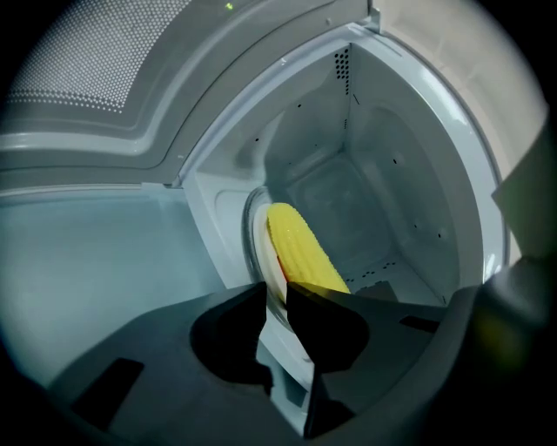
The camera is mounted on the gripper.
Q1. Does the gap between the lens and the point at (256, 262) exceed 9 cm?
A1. yep

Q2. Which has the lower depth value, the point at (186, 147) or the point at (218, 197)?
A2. the point at (186, 147)

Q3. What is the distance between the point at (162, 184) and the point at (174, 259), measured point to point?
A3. 7.8 cm

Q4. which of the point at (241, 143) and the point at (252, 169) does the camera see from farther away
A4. the point at (252, 169)

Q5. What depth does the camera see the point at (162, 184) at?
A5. 10.8 cm

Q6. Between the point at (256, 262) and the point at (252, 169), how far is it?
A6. 12.6 cm

